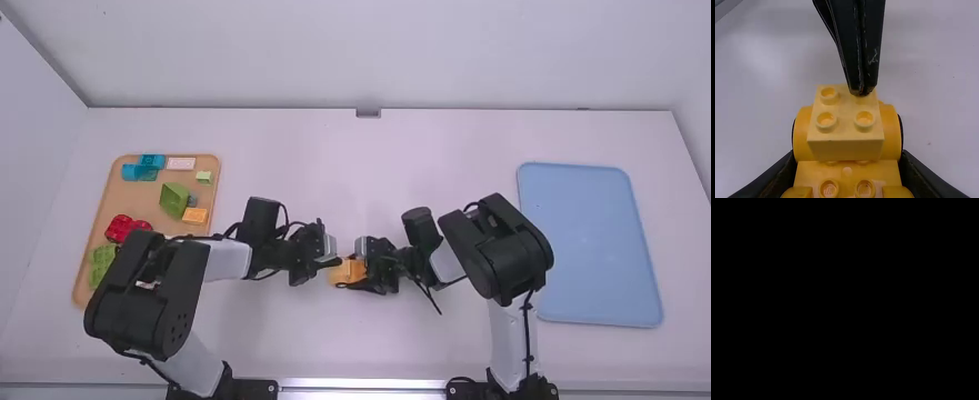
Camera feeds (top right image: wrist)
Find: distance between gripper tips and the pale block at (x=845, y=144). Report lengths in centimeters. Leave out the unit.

3.1

